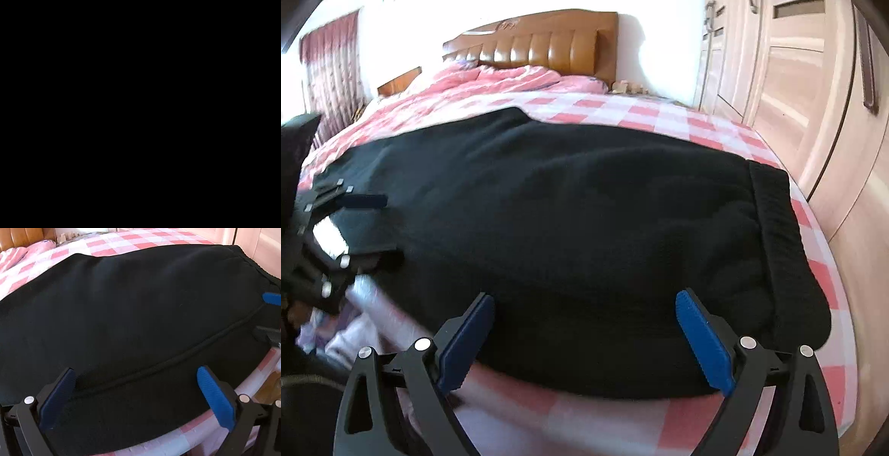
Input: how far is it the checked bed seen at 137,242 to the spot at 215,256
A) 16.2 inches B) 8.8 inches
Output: B) 8.8 inches
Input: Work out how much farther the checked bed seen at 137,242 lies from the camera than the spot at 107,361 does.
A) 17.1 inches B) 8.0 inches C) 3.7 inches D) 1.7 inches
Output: B) 8.0 inches
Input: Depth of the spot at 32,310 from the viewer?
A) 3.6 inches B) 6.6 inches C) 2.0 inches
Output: B) 6.6 inches
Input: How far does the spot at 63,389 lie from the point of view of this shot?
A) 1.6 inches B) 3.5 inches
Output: B) 3.5 inches
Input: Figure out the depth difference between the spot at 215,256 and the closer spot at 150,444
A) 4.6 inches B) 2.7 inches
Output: A) 4.6 inches
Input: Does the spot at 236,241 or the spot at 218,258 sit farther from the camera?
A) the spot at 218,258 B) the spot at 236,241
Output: B) the spot at 236,241
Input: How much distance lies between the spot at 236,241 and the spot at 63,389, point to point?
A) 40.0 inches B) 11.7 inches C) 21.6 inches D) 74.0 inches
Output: C) 21.6 inches
